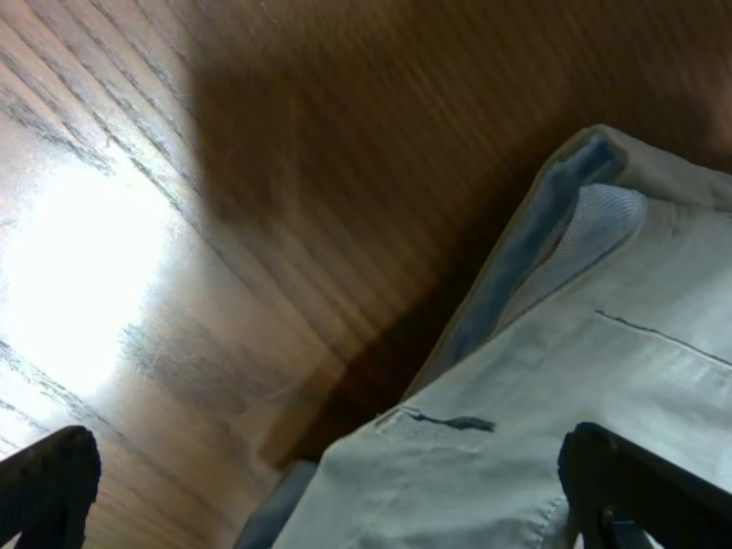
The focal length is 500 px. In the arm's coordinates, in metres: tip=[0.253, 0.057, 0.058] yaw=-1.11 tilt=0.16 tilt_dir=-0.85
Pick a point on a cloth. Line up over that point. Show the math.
Cloth: at (654, 348)
Spot straight below the gripper: (295, 290)
Error right in the image ~ 0.121 m
Error up in the image ~ -0.020 m
Image right, in the arm's axes = (cos(yaw), sin(yaw)) = (cos(-1.11), sin(-1.11)) = (0.445, -0.896)
Image up, in the arm's axes = (-sin(yaw), cos(yaw)) = (0.896, 0.445)
Move = error right * image right + error up * image up = 0.121 * (0.445, -0.896) + (-0.020) * (0.896, 0.445) = (0.036, -0.117) m
New position = tip + move = (0.253, 0.057) + (0.036, -0.117) = (0.289, -0.060) m
Distance to move = sqrt(0.036**2 + (-0.117)**2) = 0.122 m
Lined up already (within 0.02 m)? 0.122 >= 0.02, so no
